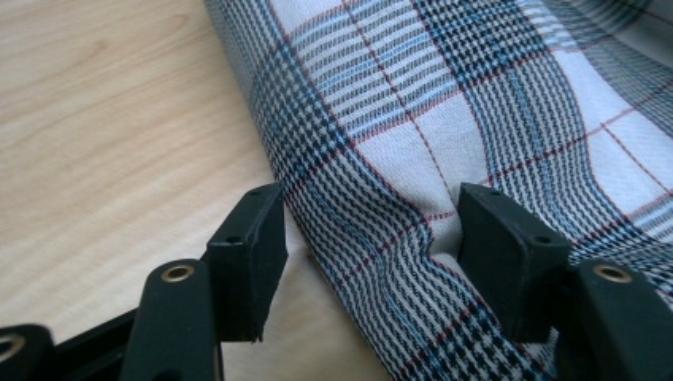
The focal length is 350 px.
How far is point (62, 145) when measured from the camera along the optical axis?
0.461 ft

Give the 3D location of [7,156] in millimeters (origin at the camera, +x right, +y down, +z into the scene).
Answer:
(-133, -14, 138)

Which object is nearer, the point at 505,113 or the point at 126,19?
the point at 505,113

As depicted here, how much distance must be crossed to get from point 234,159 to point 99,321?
0.07 meters

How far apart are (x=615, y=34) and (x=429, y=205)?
159mm

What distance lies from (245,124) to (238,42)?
0.109ft

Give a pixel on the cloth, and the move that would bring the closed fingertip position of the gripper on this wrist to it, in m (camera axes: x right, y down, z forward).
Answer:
(413, 103), offset (0.014, -0.034, -0.008)

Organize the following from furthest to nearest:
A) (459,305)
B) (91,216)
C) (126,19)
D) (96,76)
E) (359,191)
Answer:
(126,19) > (96,76) > (91,216) > (359,191) > (459,305)

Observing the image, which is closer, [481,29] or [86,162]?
[481,29]

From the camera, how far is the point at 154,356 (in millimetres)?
47

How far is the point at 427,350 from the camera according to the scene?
8.1 centimetres

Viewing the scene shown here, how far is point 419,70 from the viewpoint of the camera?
10.7cm

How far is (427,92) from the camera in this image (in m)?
0.11

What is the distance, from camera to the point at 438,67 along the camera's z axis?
0.353 ft

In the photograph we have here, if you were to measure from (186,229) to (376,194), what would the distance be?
6.8cm

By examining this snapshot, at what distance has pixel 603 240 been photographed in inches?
4.02

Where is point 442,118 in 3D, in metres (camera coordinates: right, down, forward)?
(0.032, -0.022, 0.106)

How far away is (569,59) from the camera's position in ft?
0.37
